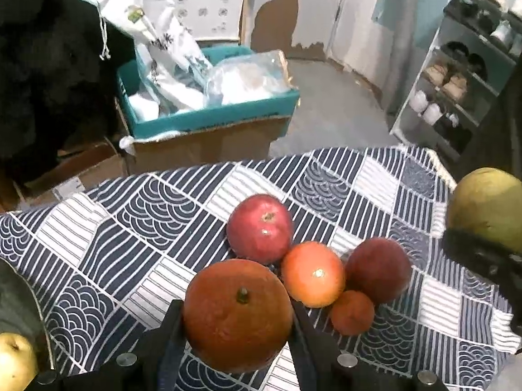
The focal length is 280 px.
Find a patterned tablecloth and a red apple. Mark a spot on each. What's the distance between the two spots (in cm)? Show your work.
Patterned tablecloth: at (128, 237), depth ≈ 27.6 cm
Red apple: at (259, 228), depth ≈ 25.3 cm
Offset in the image plane ≈ 13.3 cm
Depth offset = 27.6 − 25.3 = 2.3 cm
Total distance = √(offset in the image plane² + depth offset²) = √(13.3² + 2.3²) = 13.5 cm
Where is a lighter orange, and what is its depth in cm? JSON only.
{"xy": [312, 273], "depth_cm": 24.1}
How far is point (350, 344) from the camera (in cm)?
25.7
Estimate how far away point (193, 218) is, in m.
0.31
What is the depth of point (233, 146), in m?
0.57
